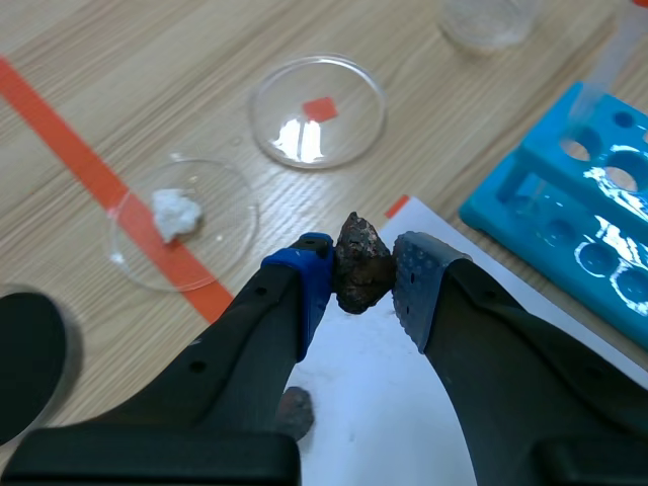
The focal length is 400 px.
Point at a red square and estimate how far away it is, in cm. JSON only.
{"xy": [319, 110], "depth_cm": 27.1}
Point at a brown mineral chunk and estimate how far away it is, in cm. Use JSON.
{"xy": [359, 258], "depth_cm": 13.0}
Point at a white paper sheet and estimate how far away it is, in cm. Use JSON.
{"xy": [390, 406], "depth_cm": 19.8}
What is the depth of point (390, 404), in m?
0.20
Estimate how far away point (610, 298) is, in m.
0.20
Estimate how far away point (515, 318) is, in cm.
8.6
